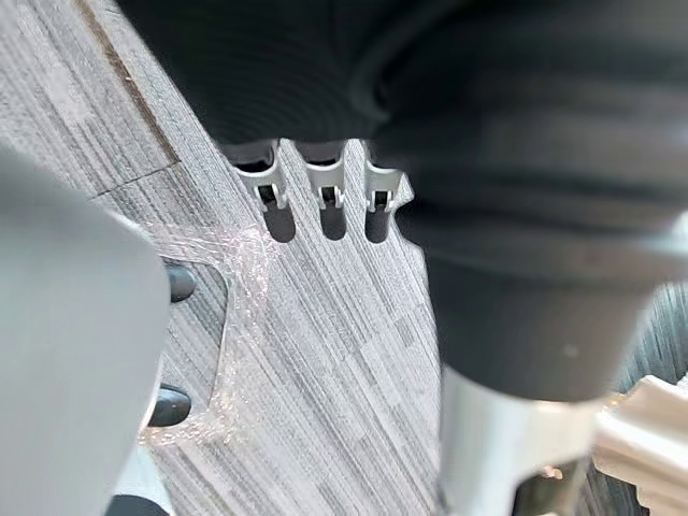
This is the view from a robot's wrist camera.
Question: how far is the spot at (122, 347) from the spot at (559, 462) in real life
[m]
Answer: 0.141

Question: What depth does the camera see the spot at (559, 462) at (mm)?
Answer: 63

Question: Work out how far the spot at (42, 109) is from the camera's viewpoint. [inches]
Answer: 16.0

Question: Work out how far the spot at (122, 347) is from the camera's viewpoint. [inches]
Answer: 4.8

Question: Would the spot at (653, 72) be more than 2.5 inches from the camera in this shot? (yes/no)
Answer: No

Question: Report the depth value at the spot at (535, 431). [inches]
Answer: 2.4

